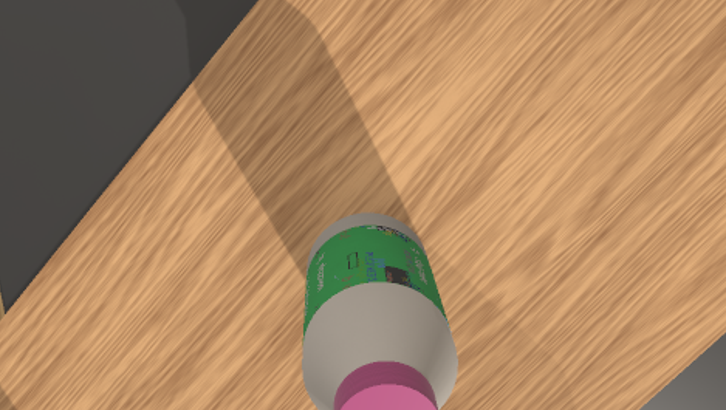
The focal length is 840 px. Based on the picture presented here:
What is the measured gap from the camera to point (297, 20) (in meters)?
0.310

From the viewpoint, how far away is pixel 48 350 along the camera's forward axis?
1.143ft

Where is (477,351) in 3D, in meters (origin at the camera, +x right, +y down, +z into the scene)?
(0.048, 0.062, 0.357)

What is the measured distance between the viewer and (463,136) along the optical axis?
327 mm

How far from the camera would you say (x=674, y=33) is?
0.318 meters

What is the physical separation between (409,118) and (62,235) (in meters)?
0.147

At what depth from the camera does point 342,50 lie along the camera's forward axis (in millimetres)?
315

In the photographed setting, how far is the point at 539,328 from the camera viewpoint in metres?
0.355

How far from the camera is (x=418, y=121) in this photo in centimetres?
32.4

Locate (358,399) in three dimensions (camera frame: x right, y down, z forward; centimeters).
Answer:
(-0.1, 5.3, 22.9)

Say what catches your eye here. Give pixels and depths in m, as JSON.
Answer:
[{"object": "bottle", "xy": [375, 341], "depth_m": 0.247}]

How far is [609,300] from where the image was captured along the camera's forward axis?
352 mm
